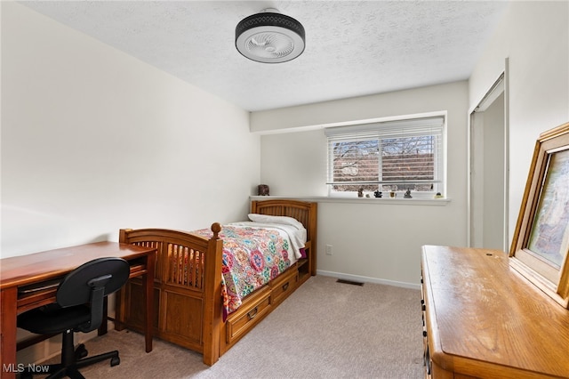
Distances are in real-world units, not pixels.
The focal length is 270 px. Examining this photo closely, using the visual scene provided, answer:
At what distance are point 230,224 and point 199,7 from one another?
2.28m

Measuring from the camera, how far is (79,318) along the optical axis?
1.56 meters

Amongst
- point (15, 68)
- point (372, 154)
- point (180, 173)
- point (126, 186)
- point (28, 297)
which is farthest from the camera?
point (372, 154)

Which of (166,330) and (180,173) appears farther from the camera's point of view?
(180,173)

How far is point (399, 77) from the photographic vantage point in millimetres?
2811

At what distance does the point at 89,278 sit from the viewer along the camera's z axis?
1.50 metres

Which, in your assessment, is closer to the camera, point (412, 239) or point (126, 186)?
point (126, 186)

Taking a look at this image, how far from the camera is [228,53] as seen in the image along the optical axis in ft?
7.63

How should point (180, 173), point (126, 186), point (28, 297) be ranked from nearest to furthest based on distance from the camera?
point (28, 297) < point (126, 186) < point (180, 173)

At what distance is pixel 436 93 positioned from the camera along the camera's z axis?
9.89 feet

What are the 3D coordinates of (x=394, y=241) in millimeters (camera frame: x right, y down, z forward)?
(1338, 634, 3275)

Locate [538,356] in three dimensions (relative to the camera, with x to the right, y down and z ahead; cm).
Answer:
(52, 34, 55)

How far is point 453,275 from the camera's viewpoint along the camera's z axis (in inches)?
42.2

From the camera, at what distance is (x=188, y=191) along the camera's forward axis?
3.03 m

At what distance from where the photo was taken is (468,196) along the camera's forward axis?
2783 millimetres

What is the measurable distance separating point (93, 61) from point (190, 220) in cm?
171

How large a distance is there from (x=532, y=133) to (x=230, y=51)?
2137 mm

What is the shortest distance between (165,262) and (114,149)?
42.4 inches

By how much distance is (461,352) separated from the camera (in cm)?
57

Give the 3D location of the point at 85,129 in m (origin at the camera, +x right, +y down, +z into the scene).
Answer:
(-1.56, -0.47, 2.11)

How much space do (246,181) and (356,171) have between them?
5.28 feet

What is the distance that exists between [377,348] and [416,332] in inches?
17.8

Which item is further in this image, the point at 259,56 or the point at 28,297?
the point at 259,56
